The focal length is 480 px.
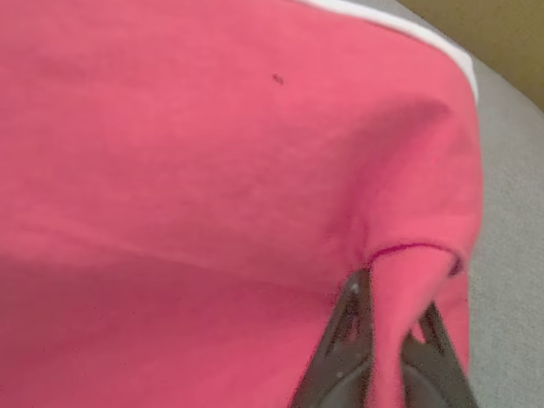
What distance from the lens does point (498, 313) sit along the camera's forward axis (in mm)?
263

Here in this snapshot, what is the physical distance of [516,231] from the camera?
0.306 m

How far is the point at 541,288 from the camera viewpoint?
0.291 metres

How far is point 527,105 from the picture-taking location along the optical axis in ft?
1.370

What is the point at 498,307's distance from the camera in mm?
265

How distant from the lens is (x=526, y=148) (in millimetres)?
372

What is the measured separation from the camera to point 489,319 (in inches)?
10.13

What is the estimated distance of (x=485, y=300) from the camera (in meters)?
0.262

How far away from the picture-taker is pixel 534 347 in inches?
10.30
